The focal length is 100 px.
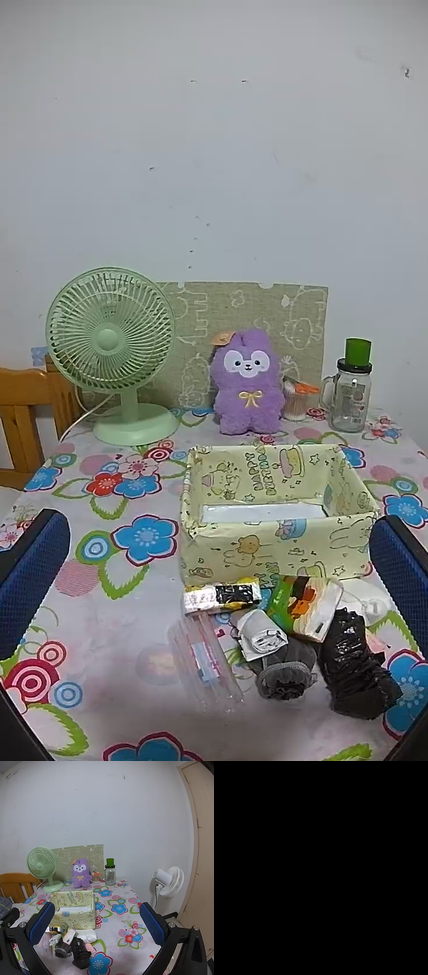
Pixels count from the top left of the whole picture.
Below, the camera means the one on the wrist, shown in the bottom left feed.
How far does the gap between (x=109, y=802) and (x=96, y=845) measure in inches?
14.51

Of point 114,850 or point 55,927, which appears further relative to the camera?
point 114,850

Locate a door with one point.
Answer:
(210, 860)

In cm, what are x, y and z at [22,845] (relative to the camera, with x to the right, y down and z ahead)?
(-74.5, -22.0, 66.4)

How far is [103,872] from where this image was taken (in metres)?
0.832

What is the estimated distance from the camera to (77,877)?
0.679m

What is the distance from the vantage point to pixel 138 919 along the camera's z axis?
377 mm

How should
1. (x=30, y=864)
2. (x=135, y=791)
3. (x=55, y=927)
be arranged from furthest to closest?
(x=135, y=791) > (x=30, y=864) > (x=55, y=927)

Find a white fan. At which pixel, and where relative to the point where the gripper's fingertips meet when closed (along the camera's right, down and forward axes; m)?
[169,882], offset (0.523, 0.062, 0.575)

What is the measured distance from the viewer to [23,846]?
2.191 feet

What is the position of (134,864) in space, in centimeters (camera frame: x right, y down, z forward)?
(23.6, -2.9, 84.9)

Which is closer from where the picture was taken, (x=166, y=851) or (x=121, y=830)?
(x=121, y=830)

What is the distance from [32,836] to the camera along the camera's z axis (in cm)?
66.3

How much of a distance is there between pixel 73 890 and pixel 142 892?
0.653 metres

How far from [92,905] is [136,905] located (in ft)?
0.816

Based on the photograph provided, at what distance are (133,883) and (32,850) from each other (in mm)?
835

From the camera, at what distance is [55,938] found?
23.2 centimetres

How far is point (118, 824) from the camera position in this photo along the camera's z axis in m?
0.745

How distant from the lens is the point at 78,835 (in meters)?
0.729
